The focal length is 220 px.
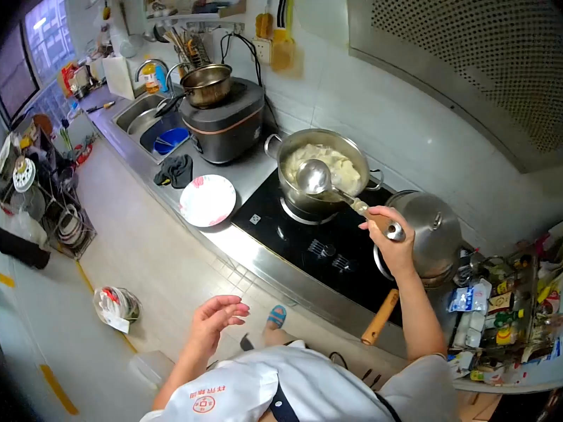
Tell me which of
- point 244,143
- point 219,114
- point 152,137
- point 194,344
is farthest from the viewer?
point 152,137

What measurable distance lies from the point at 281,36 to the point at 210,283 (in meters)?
1.436

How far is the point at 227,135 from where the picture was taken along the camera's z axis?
2.697 ft

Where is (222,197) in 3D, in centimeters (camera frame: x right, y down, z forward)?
(-20.0, -4.6, 71.6)

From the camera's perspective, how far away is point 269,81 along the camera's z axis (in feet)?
2.334

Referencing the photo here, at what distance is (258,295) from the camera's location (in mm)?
1299

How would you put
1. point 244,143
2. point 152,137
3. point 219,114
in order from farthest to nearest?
point 152,137, point 244,143, point 219,114

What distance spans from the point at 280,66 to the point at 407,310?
79.8 cm

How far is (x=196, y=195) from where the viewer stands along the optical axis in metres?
0.719

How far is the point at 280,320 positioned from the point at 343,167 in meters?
0.982

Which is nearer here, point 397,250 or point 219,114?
point 397,250

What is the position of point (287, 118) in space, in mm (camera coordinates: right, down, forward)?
(23, -370, 813)

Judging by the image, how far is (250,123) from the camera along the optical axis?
2.668 feet

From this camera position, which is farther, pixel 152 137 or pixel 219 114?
pixel 152 137

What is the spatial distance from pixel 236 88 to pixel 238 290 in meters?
1.166

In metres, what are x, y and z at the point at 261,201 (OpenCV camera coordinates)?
(-0.075, -0.037, 0.819)

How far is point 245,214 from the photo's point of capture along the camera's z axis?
2.540 feet

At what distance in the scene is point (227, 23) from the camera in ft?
1.822

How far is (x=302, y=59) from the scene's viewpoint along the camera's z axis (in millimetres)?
578

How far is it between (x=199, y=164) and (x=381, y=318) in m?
0.843

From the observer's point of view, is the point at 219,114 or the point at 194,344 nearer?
the point at 194,344

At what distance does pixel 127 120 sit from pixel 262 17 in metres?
1.742

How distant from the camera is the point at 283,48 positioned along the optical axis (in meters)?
0.564
